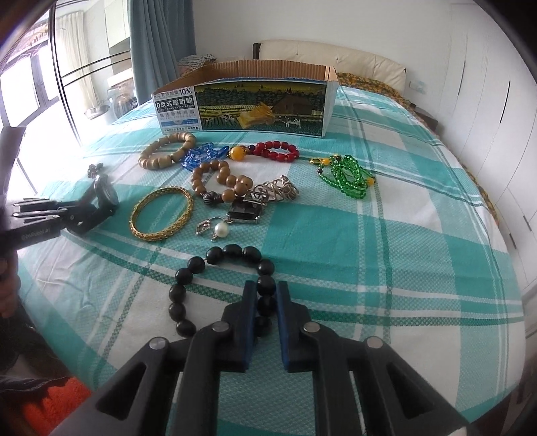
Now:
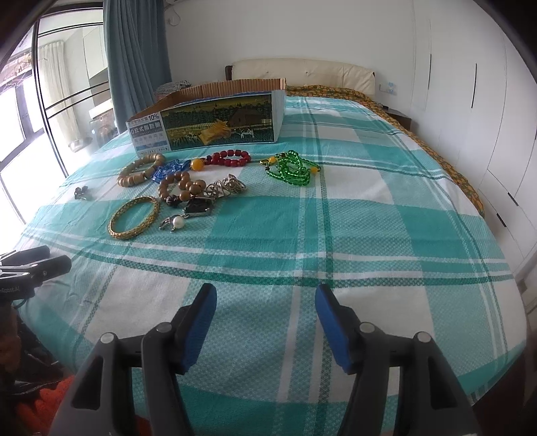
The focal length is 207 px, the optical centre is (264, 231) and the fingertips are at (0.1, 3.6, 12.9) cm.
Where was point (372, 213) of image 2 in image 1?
[425, 242]
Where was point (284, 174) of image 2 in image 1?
[342, 183]
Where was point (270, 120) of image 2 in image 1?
[320, 113]
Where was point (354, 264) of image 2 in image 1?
[409, 300]
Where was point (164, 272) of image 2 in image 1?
[207, 294]
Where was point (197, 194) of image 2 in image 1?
[243, 195]
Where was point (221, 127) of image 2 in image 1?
[264, 112]
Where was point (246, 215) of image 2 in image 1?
[302, 230]
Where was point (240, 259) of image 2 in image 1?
[299, 287]
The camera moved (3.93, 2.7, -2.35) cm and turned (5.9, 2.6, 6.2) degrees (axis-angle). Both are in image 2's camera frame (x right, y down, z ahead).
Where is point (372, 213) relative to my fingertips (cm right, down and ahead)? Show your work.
In image 1: (425, 242)
Lens distortion: too large to triangulate
Estimated depth ≈ 17.5 cm
Right of the camera ≈ 10.1 cm
Down from the camera ≈ -1.7 cm
From the fingertips = (right, down, depth) − fingertips = (10.1, -1.7, 17.5) − (0.1, 3.6, 12.9) = (10.0, -5.3, 4.6) cm
Would closing now pinch that exact spot? no
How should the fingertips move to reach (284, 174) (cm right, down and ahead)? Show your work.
In image 1: (342, 183)
Lens distortion: too large to triangulate
Estimated depth ≈ 21.5 cm
Right of the camera ≈ 2.2 cm
Down from the camera ≈ -6.2 cm
From the fingertips = (right, down, depth) − fingertips = (2.2, -6.2, 21.5) − (0.1, 3.6, 12.9) = (2.1, -9.8, 8.6) cm
Would closing now pinch that exact spot? no
